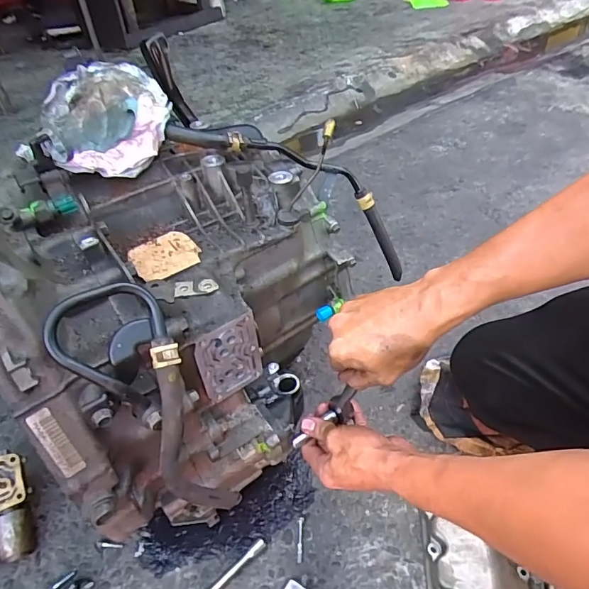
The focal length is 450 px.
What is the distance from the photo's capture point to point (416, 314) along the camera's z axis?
0.38 meters

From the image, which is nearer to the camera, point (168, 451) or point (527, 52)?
point (168, 451)

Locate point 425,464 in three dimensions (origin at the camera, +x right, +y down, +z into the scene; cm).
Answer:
(11.3, 14.7, 38.8)

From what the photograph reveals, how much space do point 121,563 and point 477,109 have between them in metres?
1.50

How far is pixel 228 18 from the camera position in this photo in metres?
2.17

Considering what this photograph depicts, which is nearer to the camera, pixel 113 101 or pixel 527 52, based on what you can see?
pixel 113 101

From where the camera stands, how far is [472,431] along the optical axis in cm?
64.0

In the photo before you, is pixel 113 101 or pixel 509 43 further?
pixel 509 43

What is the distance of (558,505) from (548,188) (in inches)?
39.94

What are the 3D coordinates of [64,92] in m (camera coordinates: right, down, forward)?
(-0.259, -0.227, 0.506)

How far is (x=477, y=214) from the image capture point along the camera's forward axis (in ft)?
3.35

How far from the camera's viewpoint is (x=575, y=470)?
27.1 centimetres

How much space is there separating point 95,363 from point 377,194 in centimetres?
86.0

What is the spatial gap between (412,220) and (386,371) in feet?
2.26

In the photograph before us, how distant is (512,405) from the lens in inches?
21.28

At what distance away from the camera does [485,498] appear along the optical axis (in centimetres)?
31.0

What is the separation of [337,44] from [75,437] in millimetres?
2002

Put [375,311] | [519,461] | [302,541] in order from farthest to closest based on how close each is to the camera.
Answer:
[302,541] > [375,311] > [519,461]

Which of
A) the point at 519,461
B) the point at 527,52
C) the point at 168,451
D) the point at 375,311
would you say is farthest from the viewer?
the point at 527,52

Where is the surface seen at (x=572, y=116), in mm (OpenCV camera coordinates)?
(839, -537, 1355)

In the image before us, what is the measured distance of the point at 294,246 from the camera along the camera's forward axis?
516mm

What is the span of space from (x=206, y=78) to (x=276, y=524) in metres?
1.56

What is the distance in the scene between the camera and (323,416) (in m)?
0.54
